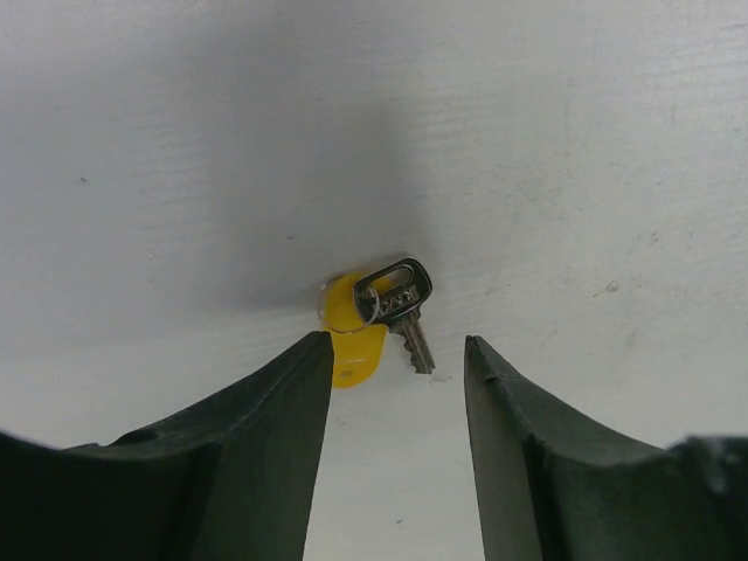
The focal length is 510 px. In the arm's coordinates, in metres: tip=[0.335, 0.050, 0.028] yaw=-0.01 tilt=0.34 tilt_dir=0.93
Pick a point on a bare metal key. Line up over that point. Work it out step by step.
Bare metal key: at (401, 298)
Going straight down, the gripper lands at: (389, 314)
Gap right in the image ≈ 0.004 m
Gap up in the image ≈ 0.006 m
Image right, in the arm's axes = (cos(yaw), sin(yaw)) = (cos(-0.01), sin(-0.01)) = (1.000, -0.010)
Image up, in the arm's axes = (-sin(yaw), cos(yaw)) = (0.010, 1.000)
Move = gap right × image right + gap up × image up = 0.004 × (1.000, -0.010) + 0.006 × (0.010, 1.000) = (0.004, 0.006) m
Goal = tip + move = (0.335, 0.050) + (0.004, 0.006) = (0.339, 0.056) m
Distance to move = √(0.004² + 0.006²) = 0.007 m
Lined up to begin with (within 0.02 m)? 0.007 < 0.02, so yes
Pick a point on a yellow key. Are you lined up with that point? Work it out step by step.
Yellow key: at (357, 345)
Going straight down, the gripper lands at: (389, 314)
Gap right in the image ≈ -0.011 m
Gap up in the image ≈ -0.011 m
Image right, in the arm's axes = (cos(yaw), sin(yaw)) = (cos(-0.01), sin(-0.01)) = (1.000, -0.010)
Image up, in the arm's axes = (-sin(yaw), cos(yaw)) = (0.010, 1.000)
Move = gap right × image right + gap up × image up = -0.011 × (1.000, -0.010) + (-0.011) × (0.010, 1.000) = (-0.011, -0.011) m
Goal = tip + move = (0.335, 0.050) + (-0.011, -0.011) = (0.324, 0.039) m
Distance to move = √((-0.011)² + (-0.011)²) = 0.016 m
Lined up (within 0.02 m)? 0.016 < 0.02, so yes
